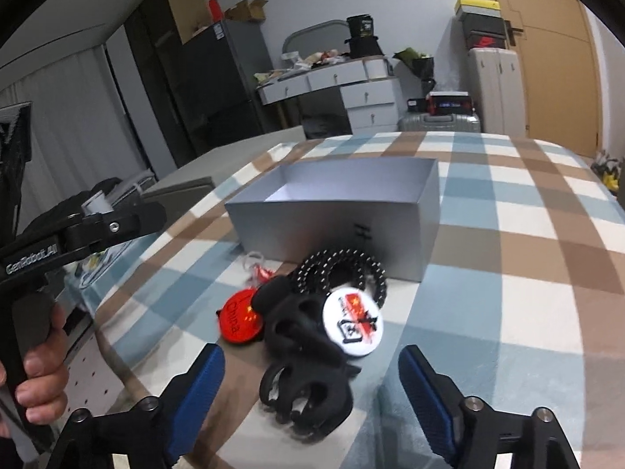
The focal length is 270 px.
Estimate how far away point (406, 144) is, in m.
0.464
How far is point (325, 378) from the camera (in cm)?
12.0
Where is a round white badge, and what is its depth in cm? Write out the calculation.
Pixel: (353, 319)
Opposite edges: (328, 296), (377, 345)
Size in the image = sqrt((377 - 328)^2 + (345 - 296)^2) = 69 px
Real size ≈ 4.2 cm
Depth = focal length * real size / size in the image = 270 * 4.2 / 69 = 16.4 cm
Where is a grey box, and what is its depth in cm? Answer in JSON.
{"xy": [380, 206], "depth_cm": 16.7}
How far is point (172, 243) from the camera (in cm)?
38.5
